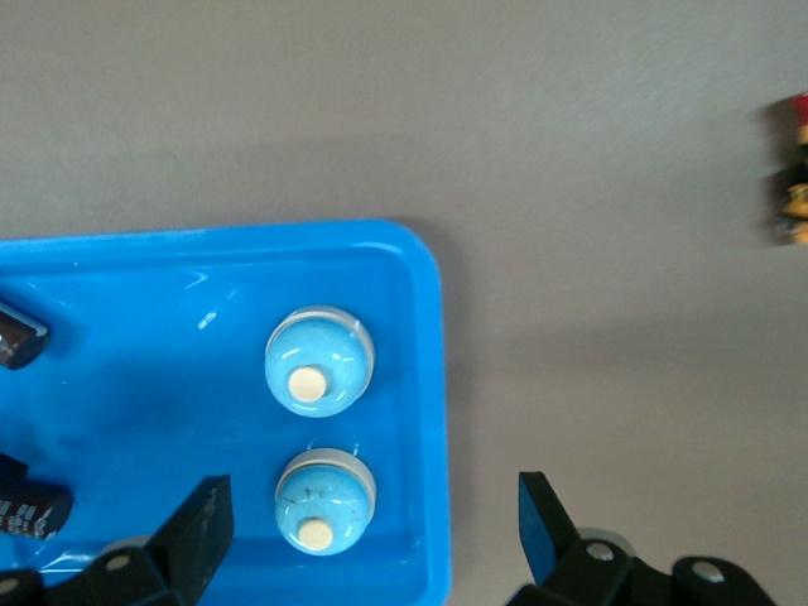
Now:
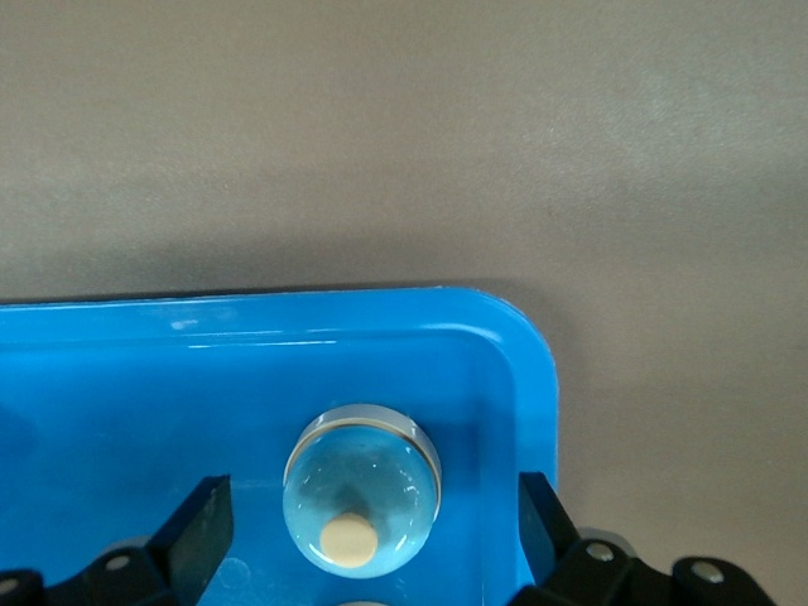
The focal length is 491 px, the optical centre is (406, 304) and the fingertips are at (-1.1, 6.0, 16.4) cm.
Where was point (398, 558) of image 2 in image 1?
[341, 403]
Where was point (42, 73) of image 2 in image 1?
[88, 72]
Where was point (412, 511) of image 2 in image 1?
[350, 374]
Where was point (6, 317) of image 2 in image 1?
[68, 244]
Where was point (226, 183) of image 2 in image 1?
[220, 152]
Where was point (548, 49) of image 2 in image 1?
[436, 60]
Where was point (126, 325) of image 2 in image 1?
[158, 247]
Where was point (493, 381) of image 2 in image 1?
[405, 288]
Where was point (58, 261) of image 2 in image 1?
[102, 208]
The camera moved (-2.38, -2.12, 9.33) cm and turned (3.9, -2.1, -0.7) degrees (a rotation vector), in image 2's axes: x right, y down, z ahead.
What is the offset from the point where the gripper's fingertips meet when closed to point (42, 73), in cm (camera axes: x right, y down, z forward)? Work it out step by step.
In image 1: (88, 72)
Lens distortion: small
With the camera's turn undone = (88, 72) rotated by (-3.9, 2.1, 0.7) degrees = (124, 113)
Parallax in x = 124 − 42 = 82 px
Pixels from centre = 124 − 406 = -282 px
Depth = (focal length × move right − pixels from centre × move ahead) / parallax = (491 × (-2.38) − (-282) × 9.33) / 82 = (-1168.58 − (-2631.06)) / 82 = 1462.48 / 82 = 17.8 cm
Right of the camera ≈ -13.4 cm
Down from the camera ≈ -8.5 cm
From the fingertips = (right, down, depth) − fingertips = (-13.4, -8.5, 17.8) − (-1.1, 6.0, 16.4) = (-12.3, -14.5, 1.4) cm
Between the fingers? no
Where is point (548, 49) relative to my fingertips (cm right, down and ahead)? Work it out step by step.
In image 1: (436, 60)
Lens distortion: small
With the camera's turn undone = (436, 60) rotated by (-3.9, 2.1, 0.7) degrees = (456, 100)
Parallax in x = 456 − 548 = -92 px
Pixels from centre = 456 − 406 = 50 px
Depth = (focal length × move right − pixels from centre × move ahead) / parallax = (491 × (-2.38) − 50 × 9.33) / (-92) = (-1168.58 − 466.5) / (-92) = -1635.08 / (-92) = 17.8 cm
Right of the camera ≈ 5.2 cm
Down from the camera ≈ -9.4 cm
From the fingertips = (right, down, depth) − fingertips = (5.2, -9.4, 17.8) − (-1.1, 6.0, 16.4) = (6.3, -15.4, 1.4) cm
Between the fingers? no
